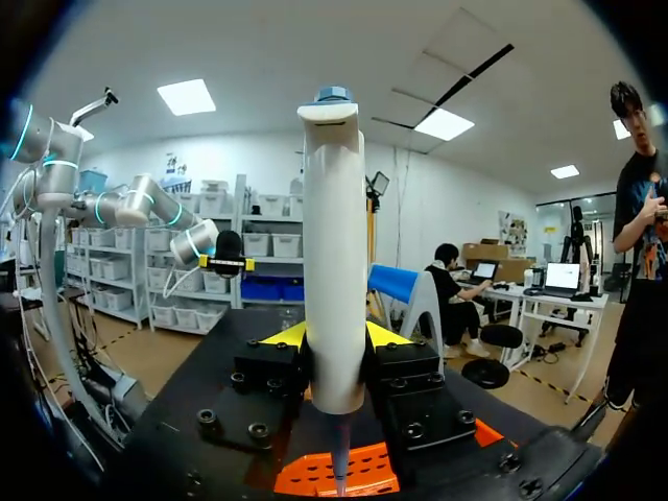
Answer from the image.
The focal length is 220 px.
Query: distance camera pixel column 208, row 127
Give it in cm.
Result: about 230.8 cm
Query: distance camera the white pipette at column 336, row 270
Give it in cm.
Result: about 7.9 cm
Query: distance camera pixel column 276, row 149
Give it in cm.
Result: about 265.3 cm
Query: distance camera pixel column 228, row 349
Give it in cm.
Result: about 54.5 cm
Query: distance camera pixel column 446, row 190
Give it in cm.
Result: about 322.7 cm
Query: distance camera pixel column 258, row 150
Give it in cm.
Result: about 260.1 cm
